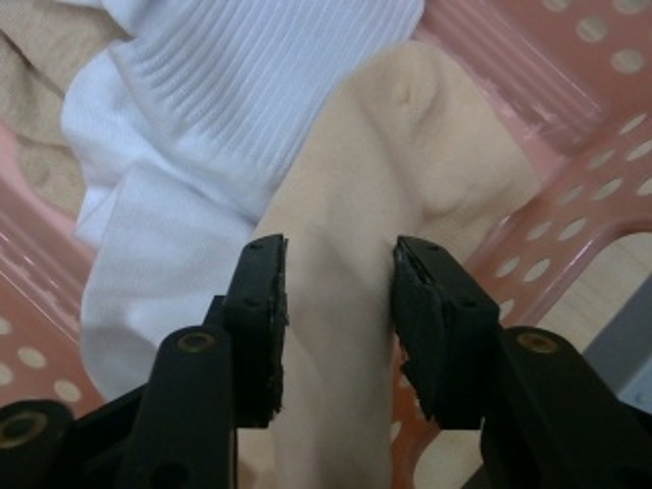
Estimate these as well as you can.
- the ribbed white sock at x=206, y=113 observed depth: 12.5 cm.
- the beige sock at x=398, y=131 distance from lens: 13.7 cm.
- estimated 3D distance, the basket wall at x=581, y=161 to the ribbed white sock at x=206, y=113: 12.4 cm.
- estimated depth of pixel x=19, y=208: 15.0 cm.
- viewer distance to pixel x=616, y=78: 15.0 cm.
